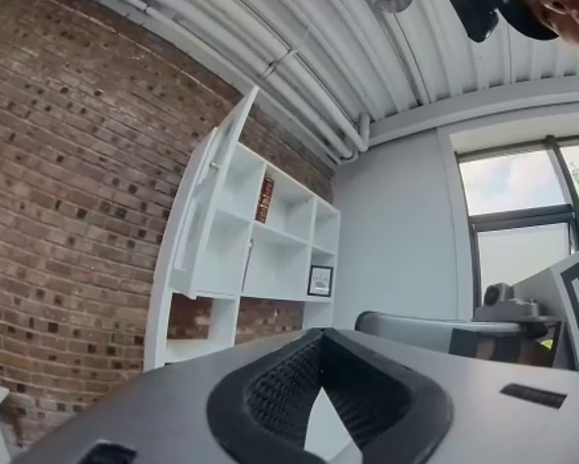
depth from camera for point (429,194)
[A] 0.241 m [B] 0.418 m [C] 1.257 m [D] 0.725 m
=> C
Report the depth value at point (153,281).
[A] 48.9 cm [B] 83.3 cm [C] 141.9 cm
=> B
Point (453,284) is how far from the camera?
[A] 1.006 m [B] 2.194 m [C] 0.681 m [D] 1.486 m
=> A
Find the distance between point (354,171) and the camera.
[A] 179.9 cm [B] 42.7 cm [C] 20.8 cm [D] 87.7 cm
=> A
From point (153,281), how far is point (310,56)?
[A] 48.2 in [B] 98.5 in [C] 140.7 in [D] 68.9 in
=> D
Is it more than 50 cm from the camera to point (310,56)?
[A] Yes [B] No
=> A
